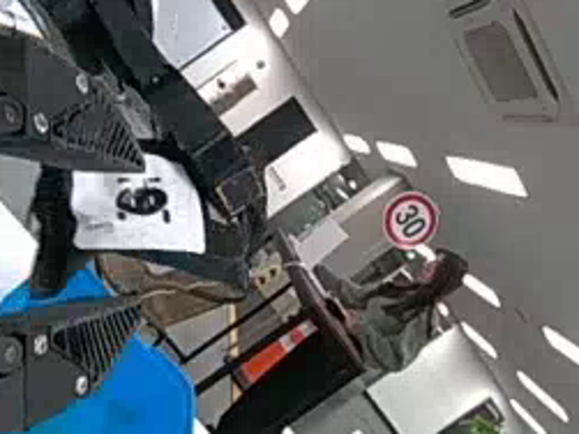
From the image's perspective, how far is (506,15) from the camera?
2.87m

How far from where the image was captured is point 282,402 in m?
2.05

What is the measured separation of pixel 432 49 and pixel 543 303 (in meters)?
2.74

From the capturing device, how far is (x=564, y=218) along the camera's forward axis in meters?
3.62

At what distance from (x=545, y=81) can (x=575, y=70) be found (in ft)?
0.86

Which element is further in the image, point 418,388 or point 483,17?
point 418,388

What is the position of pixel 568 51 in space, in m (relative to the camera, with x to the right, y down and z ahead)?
(1.485, -0.878, 2.626)

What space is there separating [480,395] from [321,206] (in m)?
3.91

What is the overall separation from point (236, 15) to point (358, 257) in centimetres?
384.4

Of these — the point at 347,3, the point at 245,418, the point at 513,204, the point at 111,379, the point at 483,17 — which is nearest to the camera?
the point at 111,379

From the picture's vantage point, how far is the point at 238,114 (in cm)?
754.5

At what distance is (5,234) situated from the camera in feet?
2.08

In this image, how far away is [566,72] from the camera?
107.35 inches

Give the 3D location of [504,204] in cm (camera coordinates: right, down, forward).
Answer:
(188.0, -11.0, 432.8)

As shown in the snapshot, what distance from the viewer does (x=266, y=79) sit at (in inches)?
293.91

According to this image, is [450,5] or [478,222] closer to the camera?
[450,5]

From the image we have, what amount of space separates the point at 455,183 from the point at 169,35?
4.25 m

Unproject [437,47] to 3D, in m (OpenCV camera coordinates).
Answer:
(1.121, -1.286, 3.793)

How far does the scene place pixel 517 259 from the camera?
4761 mm

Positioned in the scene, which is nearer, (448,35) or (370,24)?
(448,35)

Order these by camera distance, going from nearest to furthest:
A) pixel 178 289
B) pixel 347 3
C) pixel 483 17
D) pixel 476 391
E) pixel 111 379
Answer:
pixel 111 379 < pixel 178 289 < pixel 483 17 < pixel 347 3 < pixel 476 391

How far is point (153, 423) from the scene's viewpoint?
568 mm

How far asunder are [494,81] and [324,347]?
7.591ft
